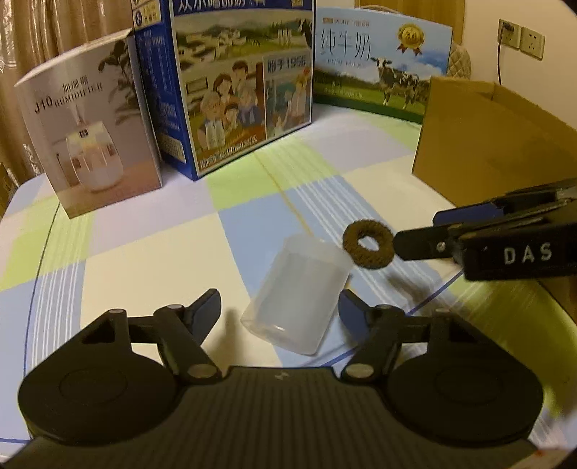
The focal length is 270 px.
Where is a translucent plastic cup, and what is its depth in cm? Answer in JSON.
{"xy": [289, 313], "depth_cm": 15.1}
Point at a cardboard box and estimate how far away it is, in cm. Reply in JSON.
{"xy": [485, 144], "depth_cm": 19.5}
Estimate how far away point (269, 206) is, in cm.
26.4
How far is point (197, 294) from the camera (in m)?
0.193
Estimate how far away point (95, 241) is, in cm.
22.9
